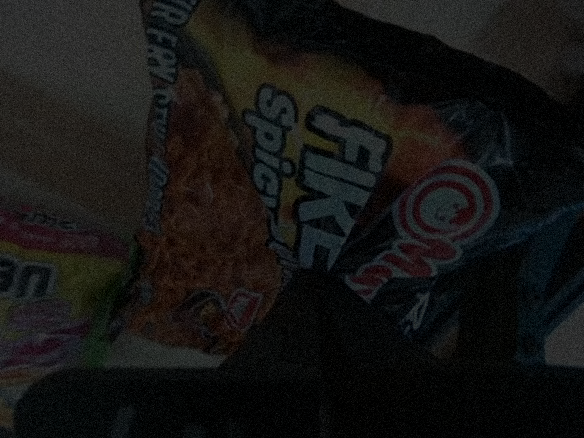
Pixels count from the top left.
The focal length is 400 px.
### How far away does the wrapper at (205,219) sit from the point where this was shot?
From the viewpoint of this photo, the wrapper at (205,219) is 0.113 m away.

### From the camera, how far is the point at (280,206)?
Relative to the camera, the point at (280,206) sits at a depth of 0.098 m.

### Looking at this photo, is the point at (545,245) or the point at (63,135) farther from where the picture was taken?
Between the point at (545,245) and the point at (63,135), the object deeper in the scene is the point at (545,245).

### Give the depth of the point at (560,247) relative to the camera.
Along the camera's viewing axis, the point at (560,247) is 0.189 m out.

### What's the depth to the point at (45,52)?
The camera's distance to the point at (45,52) comes out to 0.141 m.

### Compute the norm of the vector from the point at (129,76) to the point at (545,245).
The segment joining the point at (129,76) and the point at (545,245) has a length of 0.194 m.

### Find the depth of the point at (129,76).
Seen from the camera, the point at (129,76) lies at a depth of 0.150 m.

